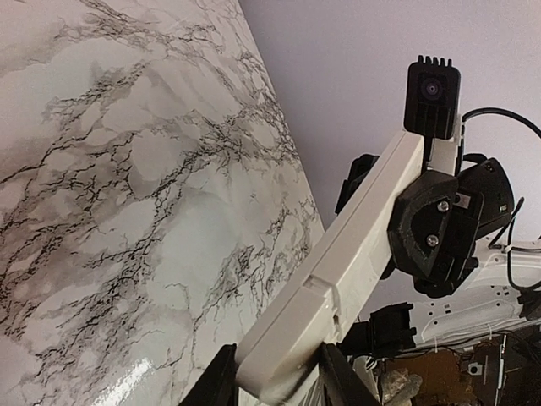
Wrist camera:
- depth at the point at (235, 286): 27.2 centimeters
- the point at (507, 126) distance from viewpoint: 45.4 centimeters
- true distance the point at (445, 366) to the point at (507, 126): 249.5 centimeters
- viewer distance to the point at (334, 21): 51.9 centimeters
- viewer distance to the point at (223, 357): 8.0 centimeters
